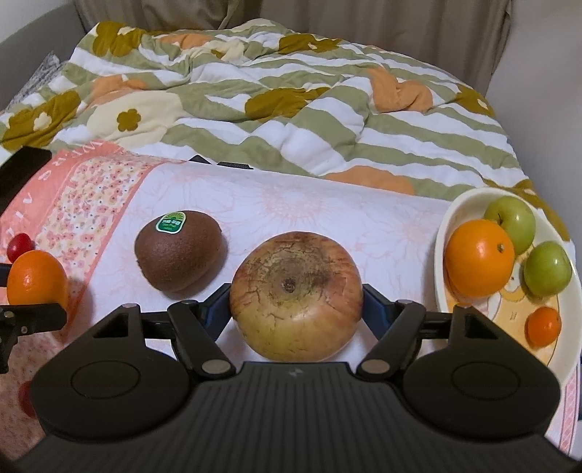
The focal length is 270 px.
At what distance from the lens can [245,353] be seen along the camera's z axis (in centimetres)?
15.8

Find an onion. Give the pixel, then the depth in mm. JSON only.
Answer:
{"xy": [297, 295], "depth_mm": 109}

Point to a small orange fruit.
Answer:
[544,326]

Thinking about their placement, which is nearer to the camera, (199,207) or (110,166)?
(199,207)

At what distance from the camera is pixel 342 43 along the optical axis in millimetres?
870

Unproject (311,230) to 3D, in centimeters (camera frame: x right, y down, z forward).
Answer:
(1.3, 0.5, 21.2)

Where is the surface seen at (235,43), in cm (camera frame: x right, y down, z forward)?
(-20.9, -63.9, 79.1)

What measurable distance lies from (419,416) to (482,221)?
0.17m

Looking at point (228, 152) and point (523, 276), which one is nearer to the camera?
point (523, 276)

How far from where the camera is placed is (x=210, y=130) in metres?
0.56

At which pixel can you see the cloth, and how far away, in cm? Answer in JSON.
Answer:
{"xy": [309, 204], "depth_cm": 22.7}

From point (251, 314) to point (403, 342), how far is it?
6.5 cm

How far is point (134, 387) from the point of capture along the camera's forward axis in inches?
1.71

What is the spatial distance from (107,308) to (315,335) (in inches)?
6.48

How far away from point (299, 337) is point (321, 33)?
4.364 ft

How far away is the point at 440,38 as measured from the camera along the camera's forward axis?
911 millimetres

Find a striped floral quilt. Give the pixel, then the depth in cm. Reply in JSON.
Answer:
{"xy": [291, 109], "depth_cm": 56.0}

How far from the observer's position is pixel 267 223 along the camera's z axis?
8.42 inches

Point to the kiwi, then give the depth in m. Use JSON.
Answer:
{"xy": [178, 250], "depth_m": 0.158}

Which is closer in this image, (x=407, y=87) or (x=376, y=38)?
(x=407, y=87)

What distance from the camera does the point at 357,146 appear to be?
22.10 inches

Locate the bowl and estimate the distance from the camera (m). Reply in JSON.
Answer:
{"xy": [442, 237], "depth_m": 0.174}

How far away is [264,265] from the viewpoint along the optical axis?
12.0 centimetres
